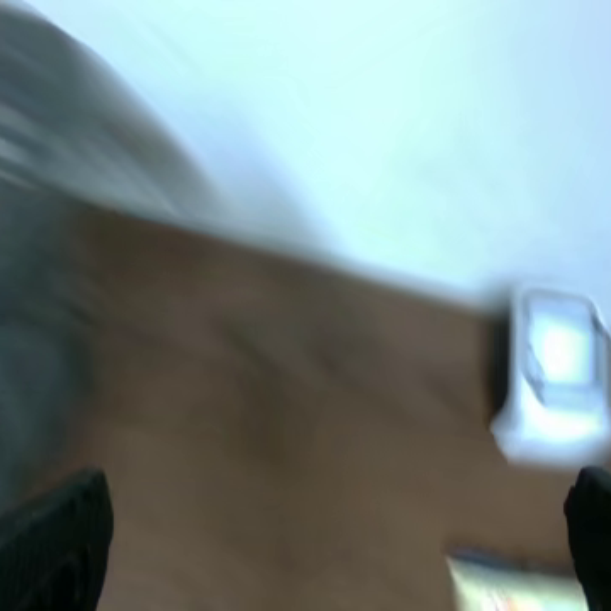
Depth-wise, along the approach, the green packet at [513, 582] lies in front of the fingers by 21.8 cm.
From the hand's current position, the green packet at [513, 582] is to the right.
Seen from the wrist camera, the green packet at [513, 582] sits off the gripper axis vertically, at 30.9 cm down.
